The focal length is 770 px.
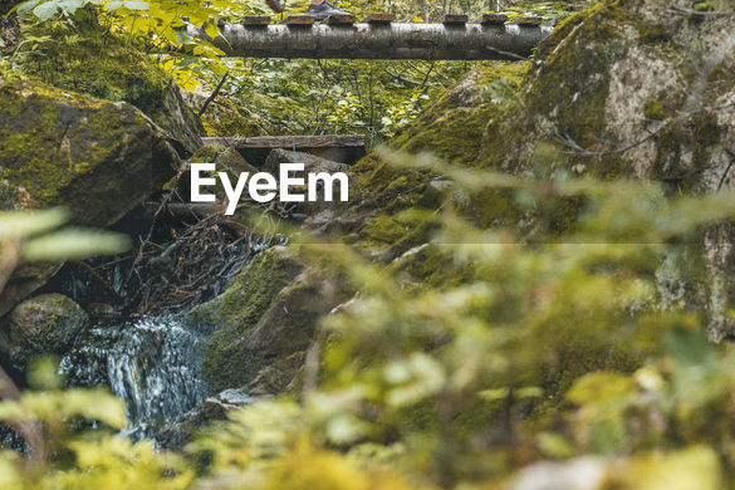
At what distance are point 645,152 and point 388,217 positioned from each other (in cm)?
203

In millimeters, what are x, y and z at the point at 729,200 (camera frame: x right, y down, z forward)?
(712, -90, 1491)

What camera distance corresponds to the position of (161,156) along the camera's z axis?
6864mm

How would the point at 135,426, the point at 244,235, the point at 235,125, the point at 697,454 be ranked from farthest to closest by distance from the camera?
the point at 235,125 > the point at 244,235 > the point at 135,426 > the point at 697,454

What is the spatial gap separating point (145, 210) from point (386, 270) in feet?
10.1

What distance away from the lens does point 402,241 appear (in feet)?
16.5

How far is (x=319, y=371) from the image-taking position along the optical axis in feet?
13.8

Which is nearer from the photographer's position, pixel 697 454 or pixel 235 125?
pixel 697 454

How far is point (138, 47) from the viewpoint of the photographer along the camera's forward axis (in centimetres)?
727

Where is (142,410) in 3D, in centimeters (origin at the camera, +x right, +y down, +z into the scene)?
(-166, 121, 591)

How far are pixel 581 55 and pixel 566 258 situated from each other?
298 centimetres

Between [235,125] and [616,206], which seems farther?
[235,125]

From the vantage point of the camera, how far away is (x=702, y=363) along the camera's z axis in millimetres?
1378

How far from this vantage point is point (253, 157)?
28.2ft

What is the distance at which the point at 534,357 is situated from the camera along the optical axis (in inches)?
59.1

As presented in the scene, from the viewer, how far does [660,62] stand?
3.88 meters

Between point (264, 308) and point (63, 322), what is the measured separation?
1.52 meters

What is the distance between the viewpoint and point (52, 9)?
5.79 m

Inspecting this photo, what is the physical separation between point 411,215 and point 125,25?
5.33m

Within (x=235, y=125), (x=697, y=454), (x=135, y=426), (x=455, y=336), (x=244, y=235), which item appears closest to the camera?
(x=697, y=454)

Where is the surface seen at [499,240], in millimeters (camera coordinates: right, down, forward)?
(340, -16, 1975)

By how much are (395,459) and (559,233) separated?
8.31 ft

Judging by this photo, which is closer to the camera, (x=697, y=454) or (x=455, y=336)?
(x=697, y=454)
